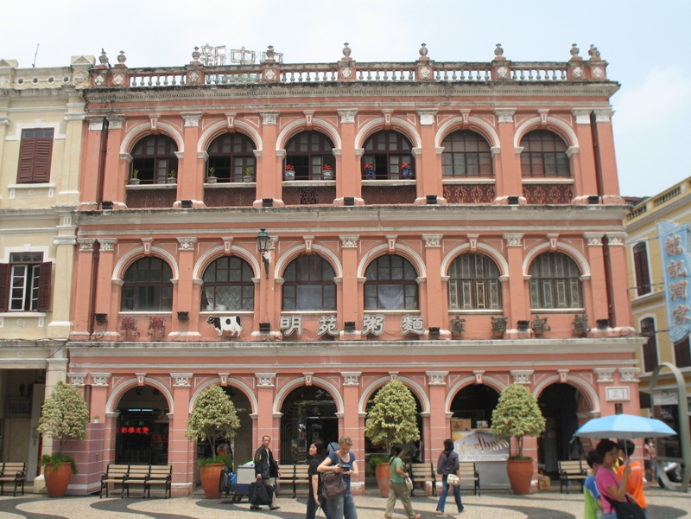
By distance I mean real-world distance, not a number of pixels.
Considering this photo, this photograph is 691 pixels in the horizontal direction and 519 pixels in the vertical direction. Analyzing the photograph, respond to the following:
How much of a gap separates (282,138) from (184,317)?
22.2 feet

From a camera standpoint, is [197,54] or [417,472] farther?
[197,54]

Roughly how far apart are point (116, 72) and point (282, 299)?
9.76 m

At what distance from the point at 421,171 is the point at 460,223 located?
7.12 feet

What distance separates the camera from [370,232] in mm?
23078

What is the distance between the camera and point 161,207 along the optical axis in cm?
2400

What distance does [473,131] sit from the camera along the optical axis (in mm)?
24344

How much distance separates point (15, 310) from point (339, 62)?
13.5m

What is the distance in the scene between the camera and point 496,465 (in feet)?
70.2

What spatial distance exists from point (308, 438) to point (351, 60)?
1282 centimetres

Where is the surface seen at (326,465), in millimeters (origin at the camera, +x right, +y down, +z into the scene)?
(-316, 3510, 12141)

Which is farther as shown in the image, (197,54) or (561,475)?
(197,54)

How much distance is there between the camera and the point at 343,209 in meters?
23.0

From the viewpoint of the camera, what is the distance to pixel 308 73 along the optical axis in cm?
2428

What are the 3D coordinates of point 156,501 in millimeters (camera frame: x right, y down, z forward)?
(-5351, 6844, 20203)

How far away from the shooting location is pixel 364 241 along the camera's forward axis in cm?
2320

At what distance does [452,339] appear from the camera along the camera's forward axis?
22516 millimetres

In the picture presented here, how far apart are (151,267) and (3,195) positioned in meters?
5.67

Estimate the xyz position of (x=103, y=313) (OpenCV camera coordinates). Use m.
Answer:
(-7.81, 1.74, 22.98)

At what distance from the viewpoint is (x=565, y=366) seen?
22.2 metres
